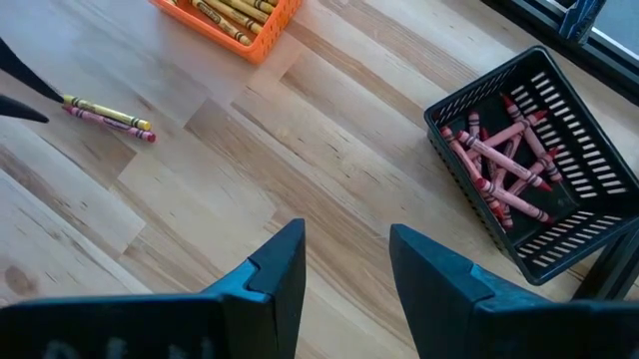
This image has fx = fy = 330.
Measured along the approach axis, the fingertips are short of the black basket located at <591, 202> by 16 centimetres.
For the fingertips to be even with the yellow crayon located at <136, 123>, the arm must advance 20 centimetres.
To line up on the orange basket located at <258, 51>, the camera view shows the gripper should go up.
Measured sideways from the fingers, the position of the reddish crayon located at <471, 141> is 11 centimetres to the right.
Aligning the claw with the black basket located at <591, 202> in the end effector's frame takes 22 centimetres to the right and 6 centimetres down.
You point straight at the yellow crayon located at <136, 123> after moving 19 centimetres to the left and 0 centimetres up.
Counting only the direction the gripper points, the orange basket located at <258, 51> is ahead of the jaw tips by 21 centimetres.
